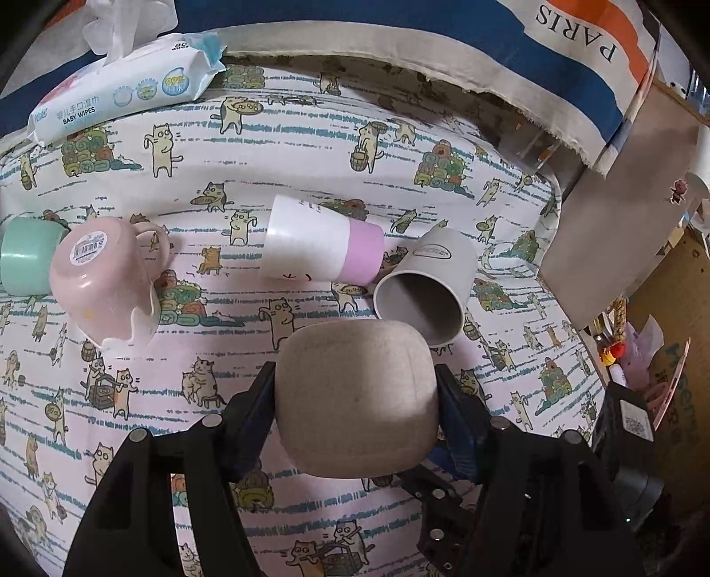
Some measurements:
[INFO] the spot at (250, 180) depth value: 231 mm
[INFO] closest between the spot at (483, 385) and the spot at (261, 215): the spot at (483, 385)
[INFO] d(the spot at (491, 277), the spot at (483, 385)): 204 mm
[INFO] nearest pick (the spot at (342, 222), the spot at (491, 277)): the spot at (342, 222)
[INFO] the spot at (528, 261) depth: 474 mm
[INFO] depth to the spot at (383, 515): 153 mm
[INFO] estimated 3D distance, the spot at (250, 180) to the spot at (383, 515): 308 mm
[INFO] spatial distance the spot at (261, 215) to the spot at (342, 222): 110 mm
